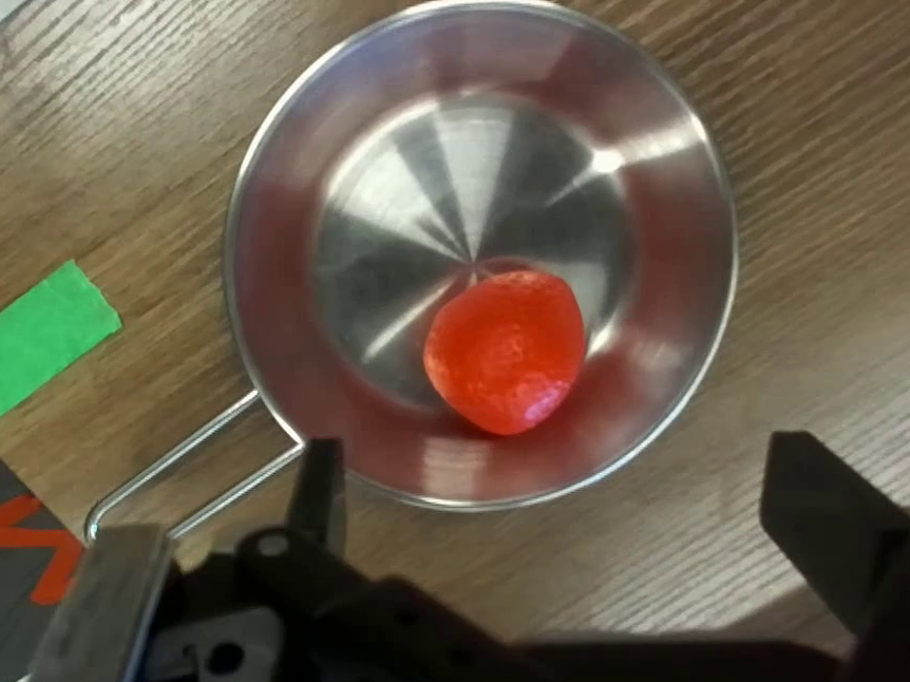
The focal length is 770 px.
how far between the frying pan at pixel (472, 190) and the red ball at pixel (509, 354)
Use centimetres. Approximately 5 cm.
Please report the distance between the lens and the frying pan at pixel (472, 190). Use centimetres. 23 cm, roughly.
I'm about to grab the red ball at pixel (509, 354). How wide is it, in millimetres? It measures about 51 mm.
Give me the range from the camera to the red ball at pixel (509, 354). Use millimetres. 233 mm or so.
